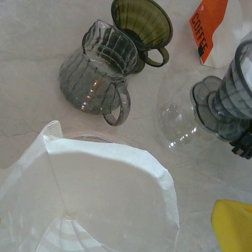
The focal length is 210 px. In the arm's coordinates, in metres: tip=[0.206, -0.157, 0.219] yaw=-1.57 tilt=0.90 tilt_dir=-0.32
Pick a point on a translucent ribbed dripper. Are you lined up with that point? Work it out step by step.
Translucent ribbed dripper: at (66, 241)
Where the gripper would land, going straight down: (62, 214)
Offset right in the image: about 0.003 m
Offset up in the image: about -0.019 m
Image right, in the arm's axes = (cos(yaw), sin(yaw)) = (cos(-1.57), sin(-1.57)) = (0.001, -1.000)
Image up, in the arm's axes = (-sin(yaw), cos(yaw)) = (1.000, 0.001)
Move = offset right * image right + offset up * image up = 0.003 * (0.001, -1.000) + (-0.019) * (1.000, 0.001) = (-0.019, -0.003) m
Target = tip + move = (0.206, -0.157) + (-0.019, -0.003) = (0.187, -0.160) m
Length of the move = sqrt((-0.019)^2 + (-0.003)^2) = 0.019 m
Lined up (within 0.02 m)? 0.019 < 0.02, so yes
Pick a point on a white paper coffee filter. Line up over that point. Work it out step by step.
White paper coffee filter: at (107, 184)
Where the gripper would land, going straight down: (62, 214)
Offset right in the image: about 0.023 m
Offset up in the image: about 0.020 m
Image right, in the arm's axes = (cos(yaw), sin(yaw)) = (cos(-1.57), sin(-1.57)) = (0.001, -1.000)
Image up, in the arm's axes = (-sin(yaw), cos(yaw)) = (1.000, 0.001)
Move = offset right * image right + offset up * image up = 0.023 * (0.001, -1.000) + 0.020 * (1.000, 0.001) = (0.020, -0.023) m
Target = tip + move = (0.206, -0.157) + (0.020, -0.023) = (0.226, -0.180) m
Length of the move = sqrt(0.020^2 + (-0.023)^2) = 0.030 m
Lined up to begin with (within 0.02 m)? 0.030 >= 0.02, so no
